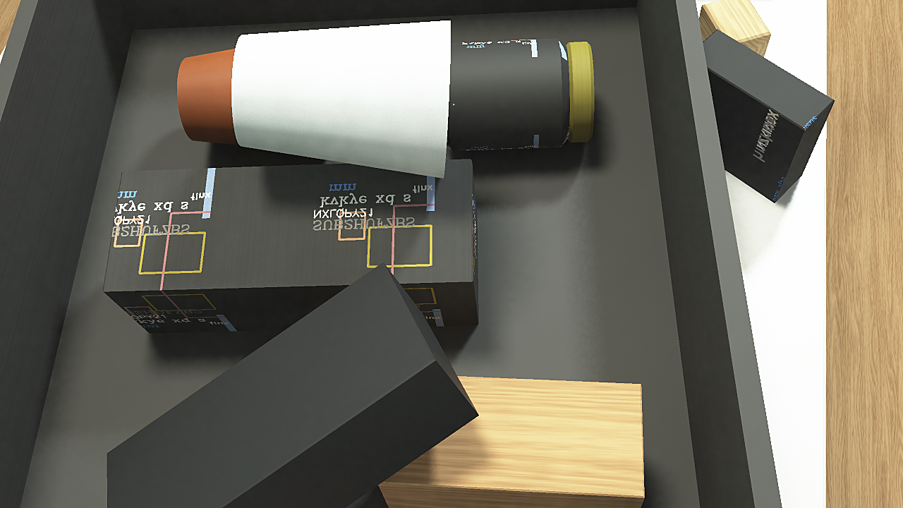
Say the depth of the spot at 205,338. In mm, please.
577
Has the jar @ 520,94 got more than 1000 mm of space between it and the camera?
no
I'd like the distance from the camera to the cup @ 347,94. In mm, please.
472
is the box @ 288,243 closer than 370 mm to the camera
no
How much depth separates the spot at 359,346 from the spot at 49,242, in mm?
151
